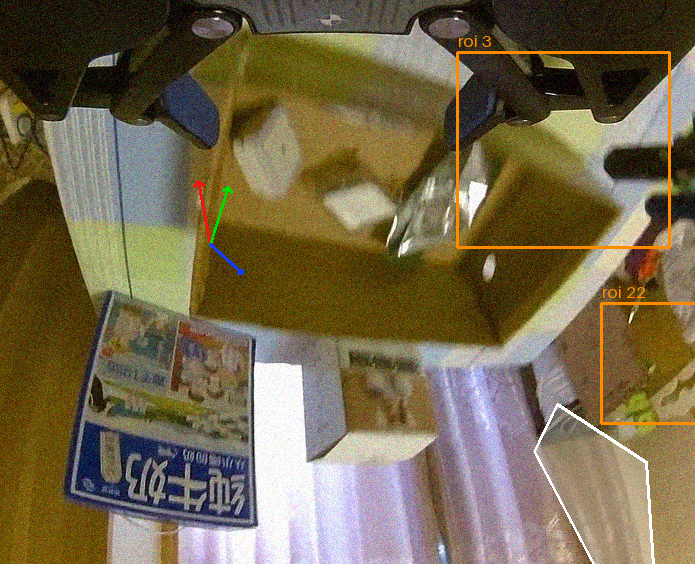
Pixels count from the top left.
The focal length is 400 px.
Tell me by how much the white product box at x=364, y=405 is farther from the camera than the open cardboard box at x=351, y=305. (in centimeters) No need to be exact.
7
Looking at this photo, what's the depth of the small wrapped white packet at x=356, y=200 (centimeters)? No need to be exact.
37
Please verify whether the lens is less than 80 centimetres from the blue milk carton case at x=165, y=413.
Yes
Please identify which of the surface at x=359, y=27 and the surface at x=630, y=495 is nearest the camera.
surface at x=359, y=27
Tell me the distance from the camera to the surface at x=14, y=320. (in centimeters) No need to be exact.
55
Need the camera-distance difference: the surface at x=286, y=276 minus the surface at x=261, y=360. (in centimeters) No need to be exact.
-23
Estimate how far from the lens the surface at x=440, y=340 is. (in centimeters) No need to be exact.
41
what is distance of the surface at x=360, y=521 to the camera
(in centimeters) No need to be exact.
117
